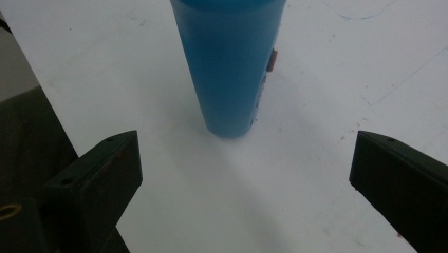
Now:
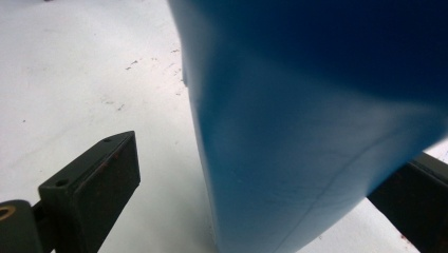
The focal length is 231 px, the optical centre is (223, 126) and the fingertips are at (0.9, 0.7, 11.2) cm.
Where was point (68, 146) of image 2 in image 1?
[104, 51]
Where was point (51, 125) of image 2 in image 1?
[90, 34]
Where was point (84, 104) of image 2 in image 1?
[113, 18]
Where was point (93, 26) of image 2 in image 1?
out of view
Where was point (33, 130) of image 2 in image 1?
[77, 35]
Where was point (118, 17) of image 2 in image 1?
out of view
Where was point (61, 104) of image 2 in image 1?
[96, 17]
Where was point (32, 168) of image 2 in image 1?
[80, 65]
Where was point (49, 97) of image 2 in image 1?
[85, 10]
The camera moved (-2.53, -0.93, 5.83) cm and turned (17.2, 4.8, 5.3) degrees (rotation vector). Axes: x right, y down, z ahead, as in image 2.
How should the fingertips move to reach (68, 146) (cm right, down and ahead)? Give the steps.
Match in image 1: (104, 51)
Lens distortion: small
With the camera's turn undone = (104, 51) rotated by (-17.2, -4.8, -5.3) degrees = (81, 133)
Shift in x = 81 − 68 = 13 px
Pixels from centre = 81 − 223 = -142 px
Depth = (focal length × move right − pixels from centre × move ahead) / shift = (231 × (-2.53) − (-142) × 5.83) / 13 = (-584.43 − (-827.86)) / 13 = 243.43 / 13 = 18.7 cm
Right of the camera ≈ -12.7 cm
Down from the camera ≈ 1.6 cm
Offset = (right, down, depth) − fingertips = (-12.7, 1.6, 18.7) − (0.9, 0.7, 11.2) = (-13.6, 0.9, 7.5) cm
Would the fingertips close on that exact spot? no
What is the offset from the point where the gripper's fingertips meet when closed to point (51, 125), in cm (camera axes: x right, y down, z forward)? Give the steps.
Match in image 1: (90, 34)
Lens distortion: small
With the camera's turn undone = (90, 34) rotated by (-17.2, -4.8, -5.3) degrees = (68, 118)
Shift in x = 68 − 51 = 17 px
Pixels from centre = 68 − 223 = -155 px
Depth = (focal length × move right − pixels from centre × move ahead) / shift = (231 × (-2.53) − (-155) × 5.83) / 17 = (-584.43 − (-903.65)) / 17 = 319.22 / 17 = 18.8 cm
Right of the camera ≈ -14.2 cm
Down from the camera ≈ 0.0 cm
Offset = (right, down, depth) − fingertips = (-14.2, 0.0, 18.8) − (0.9, 0.7, 11.2) = (-15.1, -0.7, 7.6) cm
Would the fingertips close on that exact spot? no
